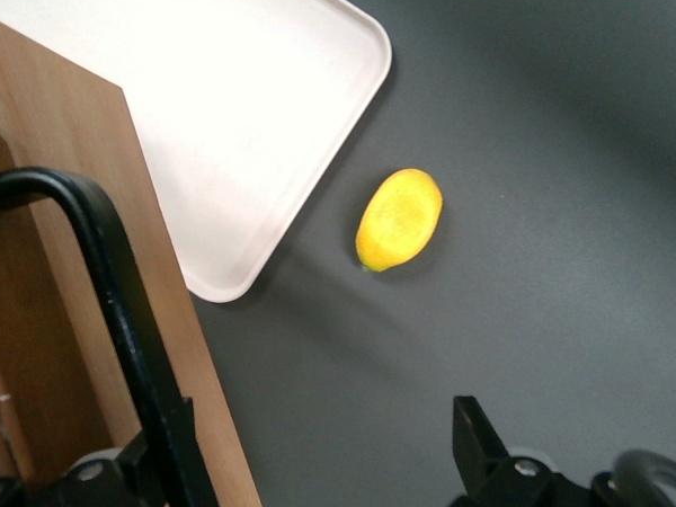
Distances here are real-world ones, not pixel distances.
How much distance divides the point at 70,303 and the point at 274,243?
0.232m

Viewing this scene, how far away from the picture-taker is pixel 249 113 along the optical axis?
36.6cm

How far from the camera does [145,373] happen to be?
4.24 inches

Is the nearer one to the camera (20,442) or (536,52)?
(20,442)

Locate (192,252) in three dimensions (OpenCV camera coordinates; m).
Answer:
(-0.128, 0.000, 0.383)

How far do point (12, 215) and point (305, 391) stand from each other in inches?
11.69

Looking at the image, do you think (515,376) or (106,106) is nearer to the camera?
(106,106)

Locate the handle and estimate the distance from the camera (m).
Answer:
[117,322], 0.107 m

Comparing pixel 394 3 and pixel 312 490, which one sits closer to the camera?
pixel 394 3

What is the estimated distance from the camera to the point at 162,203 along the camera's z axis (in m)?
0.383

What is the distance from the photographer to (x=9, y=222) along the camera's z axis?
0.130 metres

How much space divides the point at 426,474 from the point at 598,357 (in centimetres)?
17.9

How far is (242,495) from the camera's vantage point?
0.204 m

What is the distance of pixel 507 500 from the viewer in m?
0.081

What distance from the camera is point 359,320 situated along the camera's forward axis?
37.5cm

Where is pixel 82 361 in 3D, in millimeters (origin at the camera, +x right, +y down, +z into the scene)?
(-83, 35, 141)

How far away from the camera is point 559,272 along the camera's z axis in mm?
352

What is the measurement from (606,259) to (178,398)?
350 mm
